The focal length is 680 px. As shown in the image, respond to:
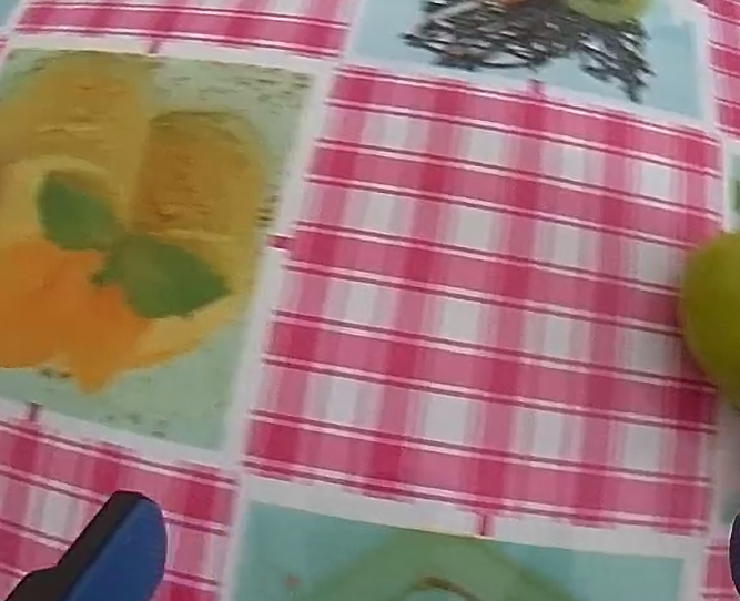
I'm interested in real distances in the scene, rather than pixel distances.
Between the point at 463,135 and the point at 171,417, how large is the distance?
0.113 m

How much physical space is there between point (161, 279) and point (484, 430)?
95 millimetres

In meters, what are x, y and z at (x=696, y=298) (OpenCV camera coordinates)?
(0.081, 0.000, 0.156)

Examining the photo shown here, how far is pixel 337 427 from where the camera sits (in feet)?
0.551

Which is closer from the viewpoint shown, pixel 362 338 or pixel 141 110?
pixel 362 338

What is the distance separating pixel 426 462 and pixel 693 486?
72 mm

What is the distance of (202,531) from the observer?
0.160 m

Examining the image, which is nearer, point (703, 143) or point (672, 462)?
point (672, 462)

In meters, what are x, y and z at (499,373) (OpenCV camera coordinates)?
(0.033, 0.019, 0.172)

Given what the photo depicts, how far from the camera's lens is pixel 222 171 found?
0.626 ft

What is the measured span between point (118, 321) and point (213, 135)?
6.1 cm

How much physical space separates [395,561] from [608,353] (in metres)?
0.078

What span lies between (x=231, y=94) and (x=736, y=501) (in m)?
0.187

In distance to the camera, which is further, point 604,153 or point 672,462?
point 604,153

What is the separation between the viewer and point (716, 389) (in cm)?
16.9

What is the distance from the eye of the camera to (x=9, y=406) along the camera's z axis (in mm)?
170

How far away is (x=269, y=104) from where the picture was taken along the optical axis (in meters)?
0.197

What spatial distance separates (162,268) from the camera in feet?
0.596

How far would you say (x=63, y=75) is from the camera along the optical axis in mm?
203

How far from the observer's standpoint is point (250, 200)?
18.8cm

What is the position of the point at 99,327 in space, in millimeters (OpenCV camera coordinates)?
(-74, 7, 177)
